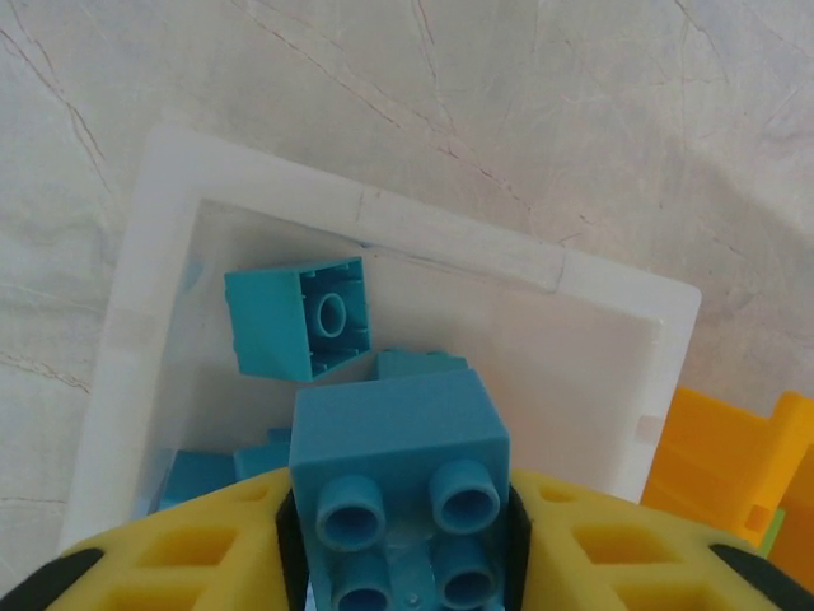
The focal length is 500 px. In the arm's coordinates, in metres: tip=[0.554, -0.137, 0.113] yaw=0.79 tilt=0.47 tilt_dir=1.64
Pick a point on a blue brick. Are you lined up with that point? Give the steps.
Blue brick: pixel (298, 315)
Spot straight below the gripper: (403, 496)
Gap right in the picture ≈ -0.011 m
Gap up in the picture ≈ 0.028 m
Picture right, in the arm's axes = (cos(yaw), sin(yaw)) = (cos(0.79), sin(0.79)) = (0.704, 0.710)
Picture up, in the arm's axes = (-sin(yaw), cos(yaw)) = (-0.710, 0.704)
Move = gap right × picture right + gap up × picture up = -0.011 × (0.704, 0.710) + 0.028 × (-0.710, 0.704) = (-0.028, 0.012) m
Target = tip + move = (0.554, -0.137) + (-0.028, 0.012) = (0.526, -0.125) m
Distance to move = √((-0.028)² + 0.012²) = 0.030 m
Lined up (within 0.02 m)? 0.030 ≥ 0.02, so no
